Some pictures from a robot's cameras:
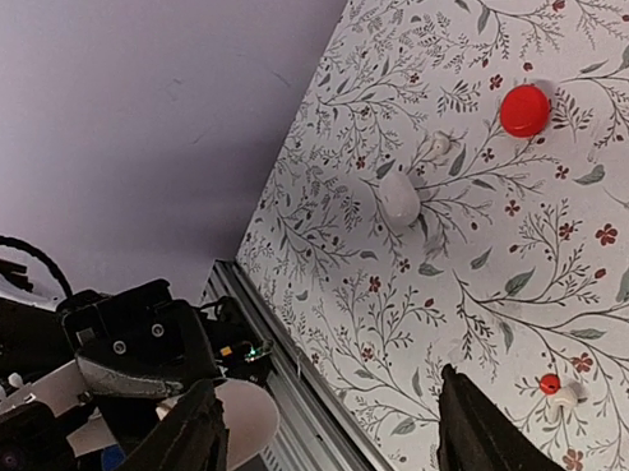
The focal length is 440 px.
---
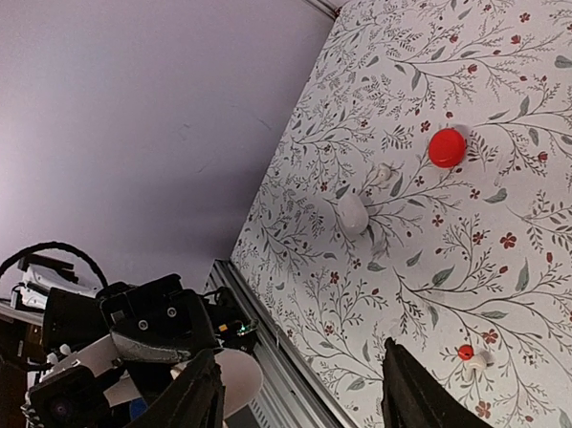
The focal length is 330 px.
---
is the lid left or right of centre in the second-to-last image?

right

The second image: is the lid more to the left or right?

right

